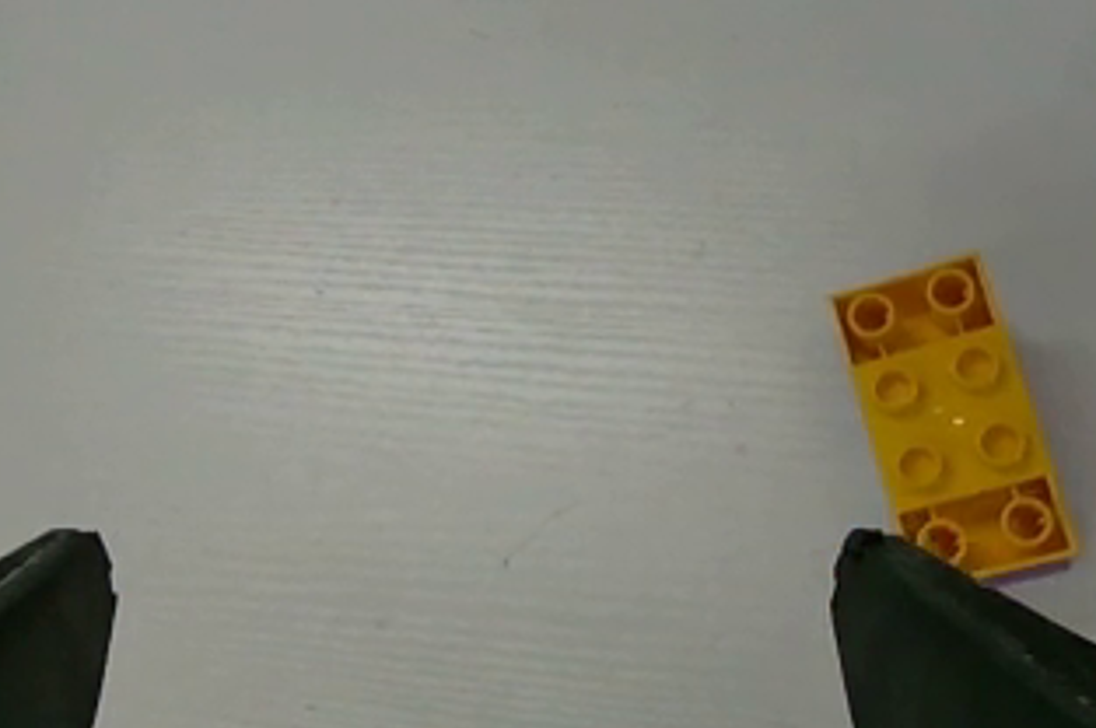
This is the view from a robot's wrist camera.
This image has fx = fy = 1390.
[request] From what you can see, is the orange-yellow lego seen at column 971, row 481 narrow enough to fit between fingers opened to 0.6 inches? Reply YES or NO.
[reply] NO
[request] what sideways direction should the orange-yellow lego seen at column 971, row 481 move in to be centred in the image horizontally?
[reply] Left
